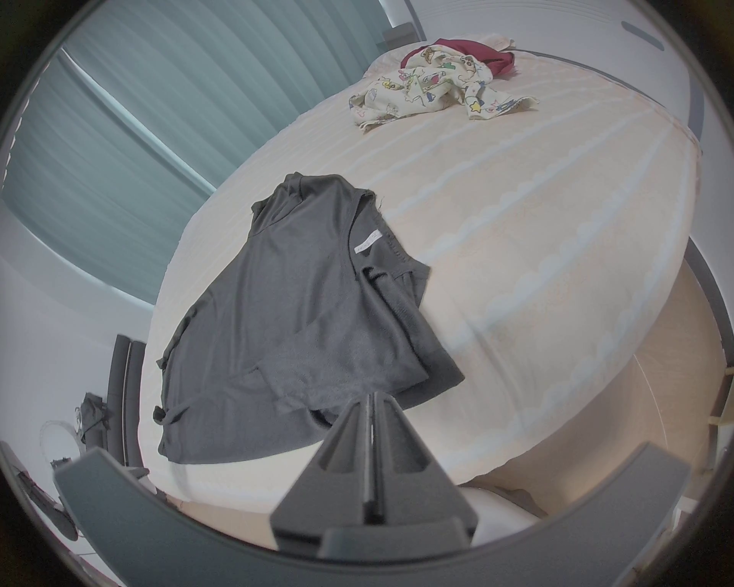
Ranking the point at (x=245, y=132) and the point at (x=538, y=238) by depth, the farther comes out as the point at (x=245, y=132).
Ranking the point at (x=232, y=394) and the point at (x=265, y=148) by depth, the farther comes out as the point at (x=265, y=148).
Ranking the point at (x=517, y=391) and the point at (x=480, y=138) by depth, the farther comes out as the point at (x=480, y=138).
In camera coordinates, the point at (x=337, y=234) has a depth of 233 millimeters.
